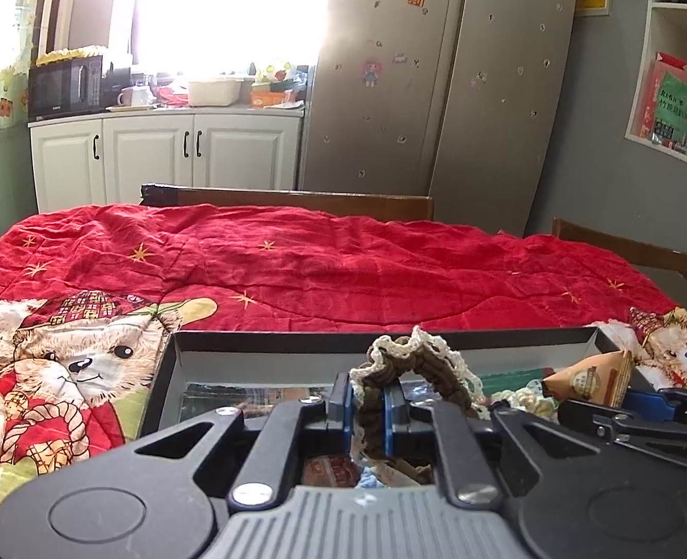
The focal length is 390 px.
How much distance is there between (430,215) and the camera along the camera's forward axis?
578 millimetres

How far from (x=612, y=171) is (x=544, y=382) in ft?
4.090

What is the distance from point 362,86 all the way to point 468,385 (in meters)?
1.194

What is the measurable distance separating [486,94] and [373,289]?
1.156m

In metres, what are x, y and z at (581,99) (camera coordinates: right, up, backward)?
(0.900, 0.704, -1.156)

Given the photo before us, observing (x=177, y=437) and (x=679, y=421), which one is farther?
(x=679, y=421)

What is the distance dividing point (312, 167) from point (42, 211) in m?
1.453

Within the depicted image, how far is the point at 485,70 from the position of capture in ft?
3.720

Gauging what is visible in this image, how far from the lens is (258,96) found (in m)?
1.563

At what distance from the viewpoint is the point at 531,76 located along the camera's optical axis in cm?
115.4

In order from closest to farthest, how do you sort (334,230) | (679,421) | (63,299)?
(679,421) → (63,299) → (334,230)

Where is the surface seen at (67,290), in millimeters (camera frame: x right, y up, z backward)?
(-251, -8, -284)

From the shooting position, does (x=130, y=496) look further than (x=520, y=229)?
No

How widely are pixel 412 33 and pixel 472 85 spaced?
27.4 centimetres

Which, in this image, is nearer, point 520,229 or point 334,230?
point 334,230

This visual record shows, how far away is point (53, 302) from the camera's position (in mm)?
266

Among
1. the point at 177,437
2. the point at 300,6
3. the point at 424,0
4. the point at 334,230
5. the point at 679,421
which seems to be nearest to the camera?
the point at 177,437

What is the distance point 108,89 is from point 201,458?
1.913m

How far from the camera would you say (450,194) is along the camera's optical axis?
4.416ft

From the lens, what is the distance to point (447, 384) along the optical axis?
148 mm

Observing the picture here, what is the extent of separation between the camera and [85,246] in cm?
34.1

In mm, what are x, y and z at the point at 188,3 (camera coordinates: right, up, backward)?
(-840, 1455, -1525)

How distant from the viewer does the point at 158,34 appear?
5.178ft
